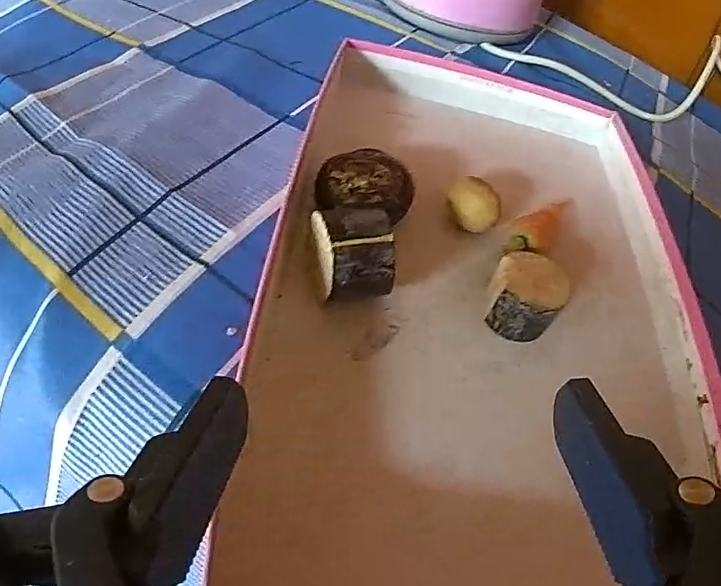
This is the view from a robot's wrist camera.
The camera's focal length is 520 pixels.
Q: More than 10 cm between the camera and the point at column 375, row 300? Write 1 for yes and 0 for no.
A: 1
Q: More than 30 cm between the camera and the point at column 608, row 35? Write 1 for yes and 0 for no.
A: 1
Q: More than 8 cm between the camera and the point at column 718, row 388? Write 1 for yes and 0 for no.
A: 1
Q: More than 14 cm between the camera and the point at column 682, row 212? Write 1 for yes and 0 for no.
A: 1
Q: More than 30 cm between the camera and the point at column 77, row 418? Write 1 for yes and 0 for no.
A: 0
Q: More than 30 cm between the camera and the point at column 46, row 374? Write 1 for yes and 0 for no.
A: 0
